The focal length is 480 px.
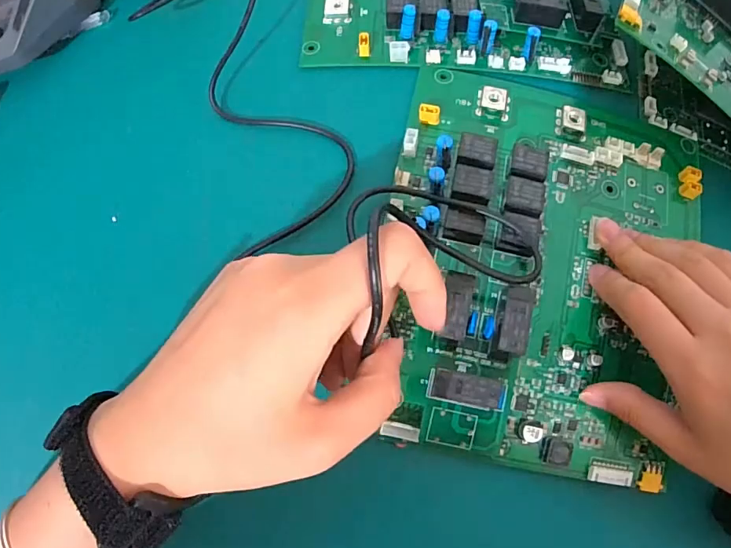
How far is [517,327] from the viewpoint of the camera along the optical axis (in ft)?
0.64

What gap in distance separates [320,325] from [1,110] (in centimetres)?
34.8

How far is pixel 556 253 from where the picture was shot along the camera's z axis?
229 mm

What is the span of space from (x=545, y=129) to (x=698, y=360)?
0.487ft

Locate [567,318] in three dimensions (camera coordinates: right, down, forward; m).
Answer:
(0.099, 0.020, 0.221)

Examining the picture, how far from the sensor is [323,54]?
0.27 metres

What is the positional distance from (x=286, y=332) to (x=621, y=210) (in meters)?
0.19

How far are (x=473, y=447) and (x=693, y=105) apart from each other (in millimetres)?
250

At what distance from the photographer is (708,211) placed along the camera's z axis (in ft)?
0.75

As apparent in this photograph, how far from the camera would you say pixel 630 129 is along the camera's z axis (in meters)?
0.24

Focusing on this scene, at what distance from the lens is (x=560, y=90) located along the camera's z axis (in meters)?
0.26

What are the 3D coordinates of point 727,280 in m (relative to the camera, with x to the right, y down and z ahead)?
(0.154, -0.004, 0.164)

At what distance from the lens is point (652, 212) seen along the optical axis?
23.0 centimetres

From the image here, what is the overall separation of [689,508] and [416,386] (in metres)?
0.16

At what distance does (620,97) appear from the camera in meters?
0.25

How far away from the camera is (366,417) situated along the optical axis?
158 millimetres

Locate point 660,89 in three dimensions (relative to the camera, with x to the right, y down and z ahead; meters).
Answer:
(0.183, -0.124, 0.248)
